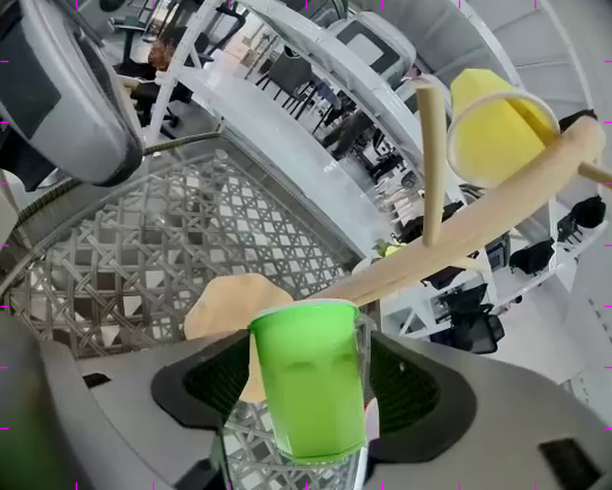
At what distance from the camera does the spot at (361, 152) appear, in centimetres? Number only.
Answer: 480.0
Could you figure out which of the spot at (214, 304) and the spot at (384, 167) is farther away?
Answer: spot at (384, 167)
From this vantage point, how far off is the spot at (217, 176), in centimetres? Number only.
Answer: 32.1
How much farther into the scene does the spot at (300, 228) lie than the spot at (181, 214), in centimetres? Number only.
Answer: 18.8
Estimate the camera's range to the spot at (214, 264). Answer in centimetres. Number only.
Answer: 23.3
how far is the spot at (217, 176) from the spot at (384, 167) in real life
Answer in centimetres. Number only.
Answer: 522.0
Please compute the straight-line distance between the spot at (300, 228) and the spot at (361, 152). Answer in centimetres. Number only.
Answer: 541.6
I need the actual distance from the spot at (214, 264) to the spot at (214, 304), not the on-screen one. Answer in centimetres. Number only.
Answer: 6.9
